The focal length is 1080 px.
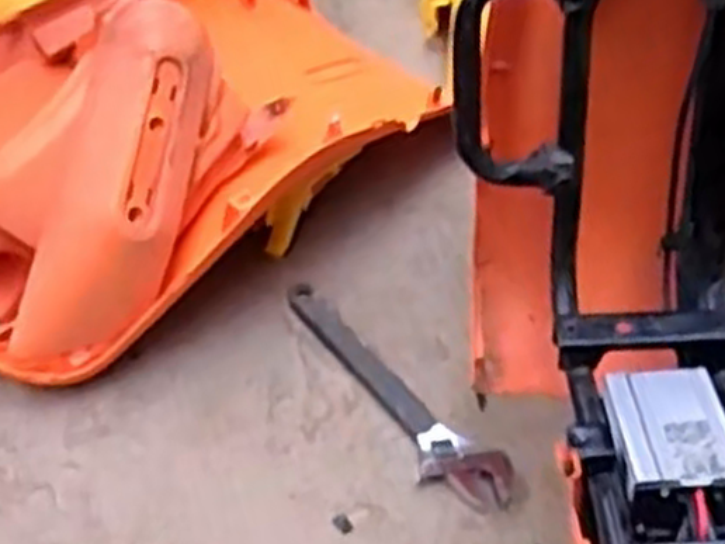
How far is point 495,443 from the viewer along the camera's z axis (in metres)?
0.940

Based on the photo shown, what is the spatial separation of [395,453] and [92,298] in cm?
28.8

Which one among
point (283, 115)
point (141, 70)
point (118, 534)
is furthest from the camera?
point (283, 115)

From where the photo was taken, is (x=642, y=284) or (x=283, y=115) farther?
(x=283, y=115)

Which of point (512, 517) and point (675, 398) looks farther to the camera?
point (512, 517)

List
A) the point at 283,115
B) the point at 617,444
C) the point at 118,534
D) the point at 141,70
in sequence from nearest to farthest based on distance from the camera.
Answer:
the point at 617,444
the point at 118,534
the point at 141,70
the point at 283,115

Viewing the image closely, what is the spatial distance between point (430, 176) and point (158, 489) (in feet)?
1.536

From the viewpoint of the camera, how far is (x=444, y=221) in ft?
3.817

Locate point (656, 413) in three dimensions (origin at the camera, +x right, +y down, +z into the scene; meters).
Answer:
(0.185, 0.089, 0.680)

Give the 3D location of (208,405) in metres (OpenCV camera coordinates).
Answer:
(-0.134, 0.116, 0.942)

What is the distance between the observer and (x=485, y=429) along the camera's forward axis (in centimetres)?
95.5

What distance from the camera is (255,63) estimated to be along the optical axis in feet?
3.912

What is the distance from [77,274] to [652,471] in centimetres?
50.2

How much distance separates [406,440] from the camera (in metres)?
0.930

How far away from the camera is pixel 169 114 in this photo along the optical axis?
0.936m

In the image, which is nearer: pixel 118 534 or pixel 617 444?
pixel 617 444

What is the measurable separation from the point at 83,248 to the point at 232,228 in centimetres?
12.7

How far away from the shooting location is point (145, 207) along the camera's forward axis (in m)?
0.916

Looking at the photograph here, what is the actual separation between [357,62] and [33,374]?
56.1 cm

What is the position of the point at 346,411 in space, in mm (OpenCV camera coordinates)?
(-14, 124, 965)

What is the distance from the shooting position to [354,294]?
1.061m

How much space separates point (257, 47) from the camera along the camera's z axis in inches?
47.78

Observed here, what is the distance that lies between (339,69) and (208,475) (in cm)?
53.5
